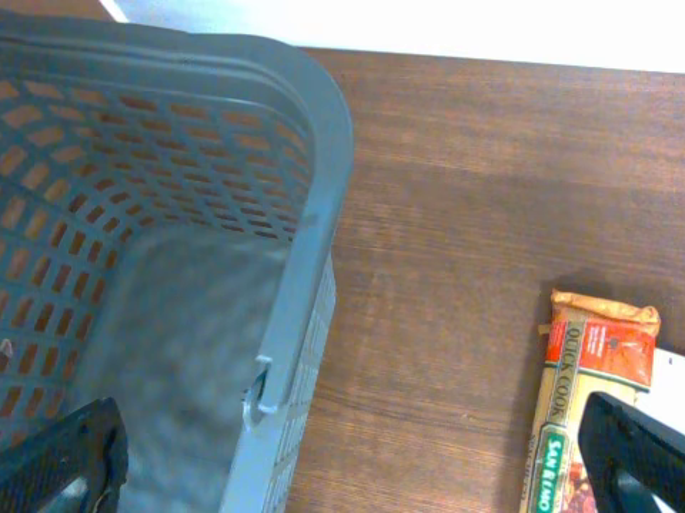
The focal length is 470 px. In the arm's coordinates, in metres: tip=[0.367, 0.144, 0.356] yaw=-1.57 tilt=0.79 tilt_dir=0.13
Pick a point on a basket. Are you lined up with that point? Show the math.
Basket: pixel (123, 156)
Going straight down, the gripper lands at: (401, 417)
Error right in the picture ≈ -0.213 m
Error up in the picture ≈ 0.196 m
Picture right, in the arm's axes = (cos(yaw), sin(yaw)) = (cos(-1.57), sin(-1.57)) = (0.001, -1.000)
Picture up, in the arm's axes = (-sin(yaw), cos(yaw)) = (1.000, 0.001)
Move = error right * picture right + error up * picture up = -0.213 * (0.001, -1.000) + 0.196 * (1.000, 0.001) = (0.196, 0.213) m
New position = tip + move = (0.367, 0.144) + (0.196, 0.213) = (0.563, 0.357) m
Distance to move = sqrt(0.196^2 + 0.213^2) = 0.289 m
Lined up (within 0.02 m)? 0.289 >= 0.02, so no
